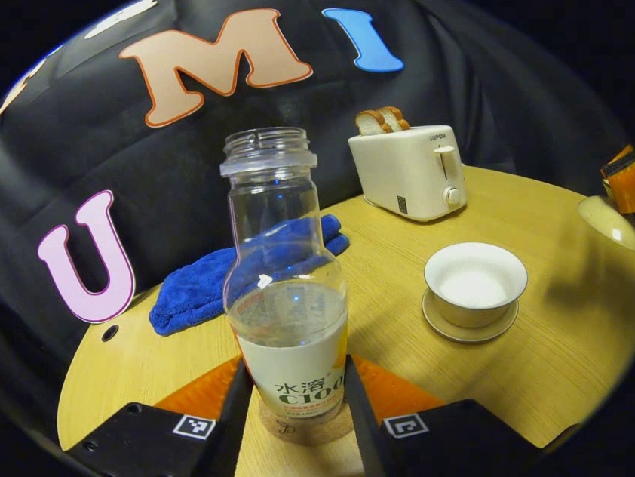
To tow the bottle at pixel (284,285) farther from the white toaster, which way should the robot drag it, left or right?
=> left
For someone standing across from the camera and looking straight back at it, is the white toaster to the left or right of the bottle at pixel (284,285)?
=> left
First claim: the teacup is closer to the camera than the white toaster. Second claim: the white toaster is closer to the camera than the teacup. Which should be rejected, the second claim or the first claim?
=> the second claim
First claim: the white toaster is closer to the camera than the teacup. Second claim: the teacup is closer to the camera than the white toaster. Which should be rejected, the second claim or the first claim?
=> the first claim
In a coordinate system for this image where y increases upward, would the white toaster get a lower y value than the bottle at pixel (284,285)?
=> no
